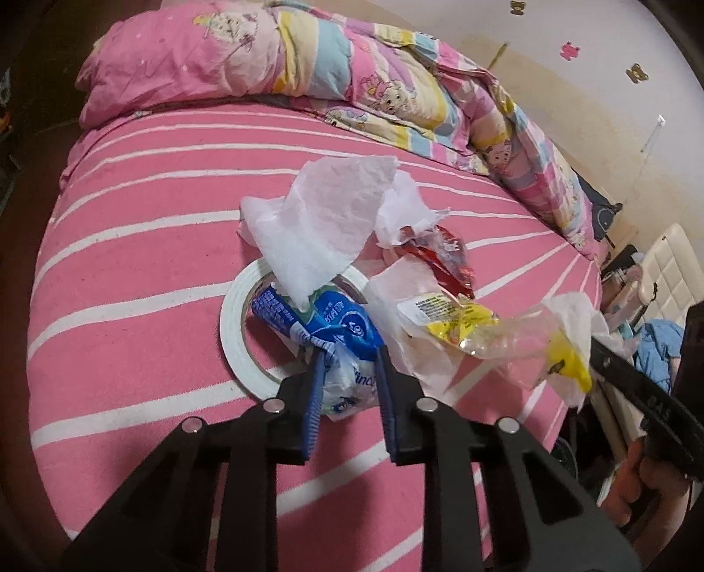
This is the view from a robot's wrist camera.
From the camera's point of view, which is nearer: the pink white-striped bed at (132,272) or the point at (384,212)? The pink white-striped bed at (132,272)
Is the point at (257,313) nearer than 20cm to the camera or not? Yes
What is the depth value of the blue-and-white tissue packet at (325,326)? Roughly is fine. 12cm
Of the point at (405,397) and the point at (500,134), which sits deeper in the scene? The point at (500,134)
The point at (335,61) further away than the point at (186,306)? Yes
